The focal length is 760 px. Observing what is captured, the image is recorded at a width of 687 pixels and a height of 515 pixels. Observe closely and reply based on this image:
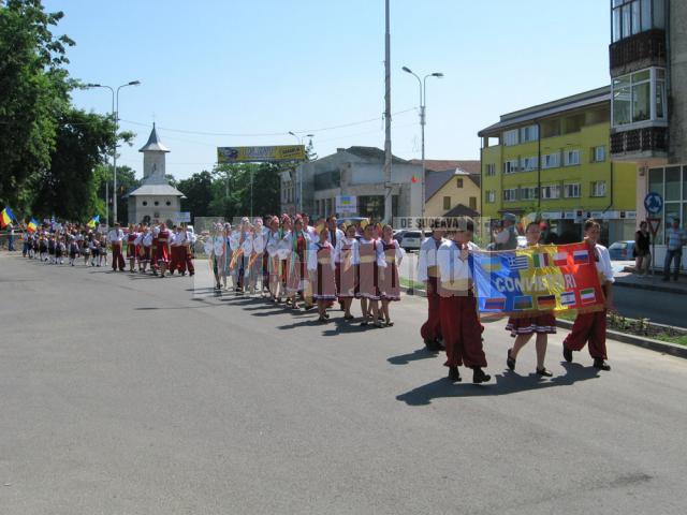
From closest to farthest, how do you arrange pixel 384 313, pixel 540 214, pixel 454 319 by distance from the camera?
pixel 454 319, pixel 384 313, pixel 540 214

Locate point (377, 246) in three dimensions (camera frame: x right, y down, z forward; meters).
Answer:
(0.59, -0.20, 13.34)

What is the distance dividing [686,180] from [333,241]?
1687 cm

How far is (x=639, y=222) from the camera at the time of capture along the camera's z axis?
27.4 metres

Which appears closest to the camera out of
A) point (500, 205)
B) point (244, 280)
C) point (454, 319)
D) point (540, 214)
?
point (454, 319)

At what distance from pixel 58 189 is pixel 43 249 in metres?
17.3

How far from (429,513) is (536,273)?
5.56 m

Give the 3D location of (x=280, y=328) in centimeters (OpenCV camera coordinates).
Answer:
(-106, 120, 1286)

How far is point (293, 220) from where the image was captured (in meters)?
16.3

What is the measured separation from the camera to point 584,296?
9.62 meters

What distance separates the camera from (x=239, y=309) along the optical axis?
15945 millimetres

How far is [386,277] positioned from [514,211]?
5342cm

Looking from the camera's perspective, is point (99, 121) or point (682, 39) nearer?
point (682, 39)

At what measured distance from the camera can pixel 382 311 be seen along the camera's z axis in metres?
13.5

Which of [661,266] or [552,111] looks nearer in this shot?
[661,266]

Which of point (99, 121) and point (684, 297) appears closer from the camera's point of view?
point (684, 297)

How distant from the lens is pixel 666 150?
87.2 feet

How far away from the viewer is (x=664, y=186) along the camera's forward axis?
2733 centimetres

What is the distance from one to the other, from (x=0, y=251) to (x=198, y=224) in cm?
1554

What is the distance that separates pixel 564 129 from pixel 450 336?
54.1 m

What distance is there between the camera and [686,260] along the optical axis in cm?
2580

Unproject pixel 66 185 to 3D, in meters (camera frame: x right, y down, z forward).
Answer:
(-20.84, -5.44, 57.31)

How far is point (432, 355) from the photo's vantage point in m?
10.2
